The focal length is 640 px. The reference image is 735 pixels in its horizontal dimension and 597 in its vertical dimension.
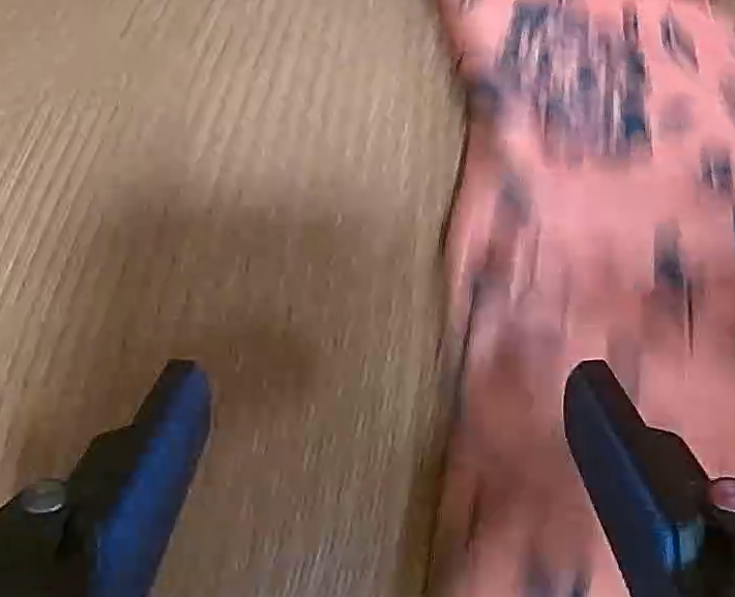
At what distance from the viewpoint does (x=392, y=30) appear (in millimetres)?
242

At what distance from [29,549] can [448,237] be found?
158 millimetres

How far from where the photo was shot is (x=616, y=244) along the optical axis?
0.18 meters

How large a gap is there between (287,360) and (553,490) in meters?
0.08

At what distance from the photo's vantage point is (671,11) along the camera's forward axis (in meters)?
0.26

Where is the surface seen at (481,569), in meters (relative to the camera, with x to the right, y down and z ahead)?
(0.028, 0.069, 0.151)

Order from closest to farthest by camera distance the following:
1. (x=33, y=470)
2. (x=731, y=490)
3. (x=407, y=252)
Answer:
1. (x=731, y=490)
2. (x=33, y=470)
3. (x=407, y=252)

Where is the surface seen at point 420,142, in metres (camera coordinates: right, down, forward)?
(0.019, -0.054, 0.218)

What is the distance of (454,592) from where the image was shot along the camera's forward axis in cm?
15.1

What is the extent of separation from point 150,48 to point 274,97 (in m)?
0.06

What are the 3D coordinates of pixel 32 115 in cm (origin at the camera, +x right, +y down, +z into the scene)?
(-12.2, -6.2, 20.3)

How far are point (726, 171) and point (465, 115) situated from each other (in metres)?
0.10

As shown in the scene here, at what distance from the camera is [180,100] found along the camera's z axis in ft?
0.70

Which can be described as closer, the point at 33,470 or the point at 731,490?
the point at 731,490

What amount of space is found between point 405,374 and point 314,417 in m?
0.03

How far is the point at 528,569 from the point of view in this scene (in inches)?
5.78

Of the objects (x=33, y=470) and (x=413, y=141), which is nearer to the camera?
(x=33, y=470)

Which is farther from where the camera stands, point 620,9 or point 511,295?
point 620,9

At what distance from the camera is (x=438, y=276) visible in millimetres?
197

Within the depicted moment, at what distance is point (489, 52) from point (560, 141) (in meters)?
0.05

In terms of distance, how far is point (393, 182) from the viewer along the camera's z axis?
0.685 feet

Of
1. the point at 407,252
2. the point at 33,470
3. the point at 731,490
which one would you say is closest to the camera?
the point at 731,490

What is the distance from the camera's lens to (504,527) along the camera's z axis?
0.508 feet
